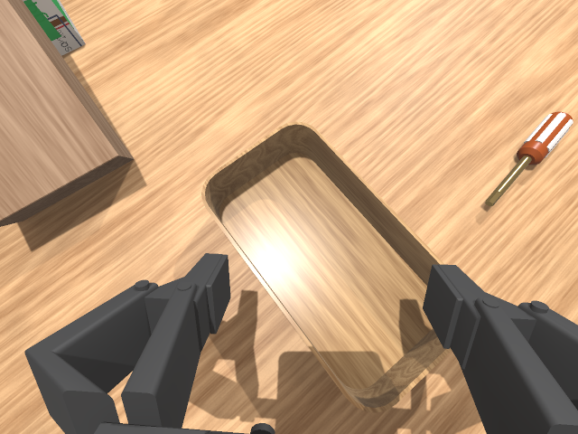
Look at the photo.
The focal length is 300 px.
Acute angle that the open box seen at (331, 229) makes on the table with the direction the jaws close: 49°
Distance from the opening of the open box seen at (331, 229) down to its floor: 3.5 centimeters
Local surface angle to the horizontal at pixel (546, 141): 7°
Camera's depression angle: 72°
